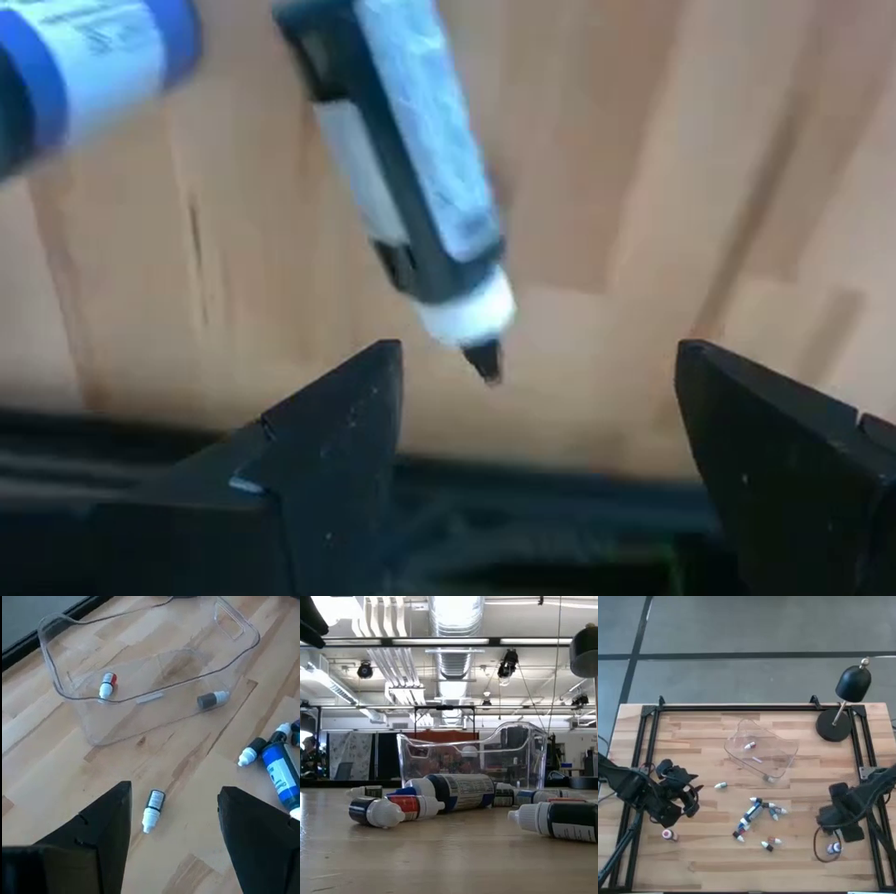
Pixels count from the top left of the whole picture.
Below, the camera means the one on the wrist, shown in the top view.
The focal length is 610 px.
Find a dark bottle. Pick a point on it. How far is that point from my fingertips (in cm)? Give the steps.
Where the fingertips would meet: pixel (556, 374), depth ≈ 10.9 cm
Dark bottle: pixel (401, 159), depth ≈ 13.9 cm
Forward = object depth - fingertip depth = 13.9 - 10.9 = 3.0 cm
Right of the fingertips ≈ -3.2 cm
Down from the fingertips ≈ -4.4 cm
Straight-line distance = √(forward² + right² + down²) = √(3.0² + (-3.2)² + (-4.4)²) = 6.2 cm
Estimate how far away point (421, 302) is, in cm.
16.1
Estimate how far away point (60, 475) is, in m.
0.220
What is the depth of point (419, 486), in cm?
22.1
